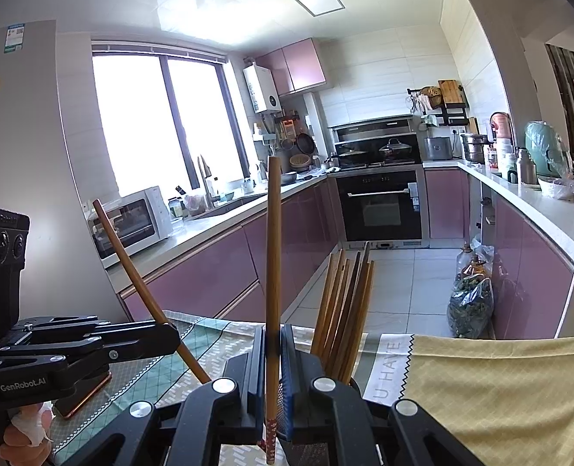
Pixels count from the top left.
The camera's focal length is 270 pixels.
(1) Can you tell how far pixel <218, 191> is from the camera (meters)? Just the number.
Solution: 1.86
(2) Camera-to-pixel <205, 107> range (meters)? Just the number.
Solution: 2.11
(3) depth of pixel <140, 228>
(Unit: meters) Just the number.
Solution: 0.99
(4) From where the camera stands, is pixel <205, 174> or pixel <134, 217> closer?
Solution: pixel <134, 217>
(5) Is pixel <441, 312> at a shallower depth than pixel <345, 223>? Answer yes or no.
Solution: yes
